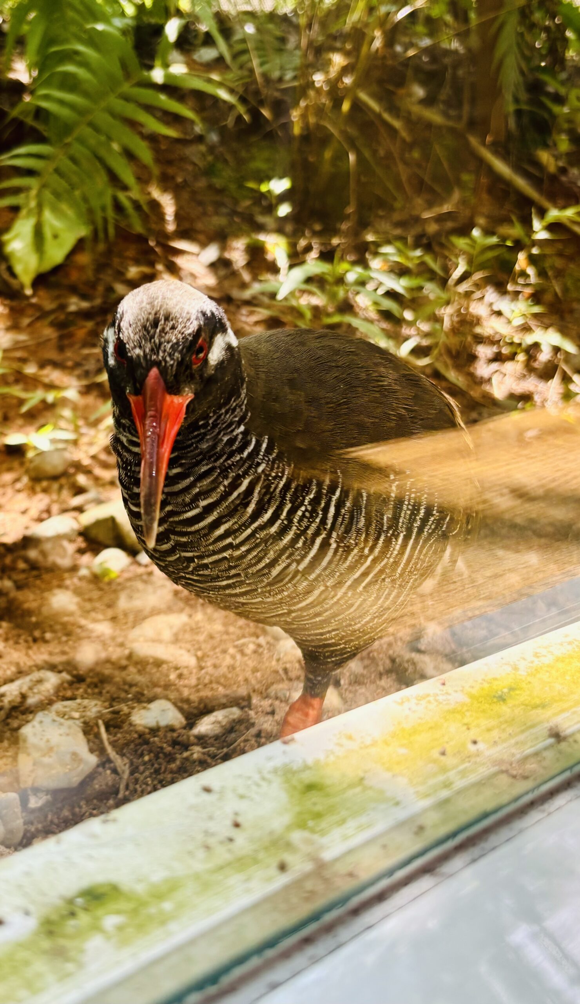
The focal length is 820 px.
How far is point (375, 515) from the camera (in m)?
0.310
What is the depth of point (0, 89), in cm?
41.6
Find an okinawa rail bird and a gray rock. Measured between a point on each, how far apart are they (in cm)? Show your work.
Okinawa rail bird: at (271, 474), depth ≈ 29.8 cm
Gray rock: at (53, 753), depth ≈ 31.0 cm
Offset across the image ≈ 13.4 cm
Depth offset = 31.0 - 29.8 = 1.2 cm
Straight-line distance = √(offset across the image² + depth offset²) = √(13.4² + 1.2²) = 13.5 cm
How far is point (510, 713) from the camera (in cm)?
27.2
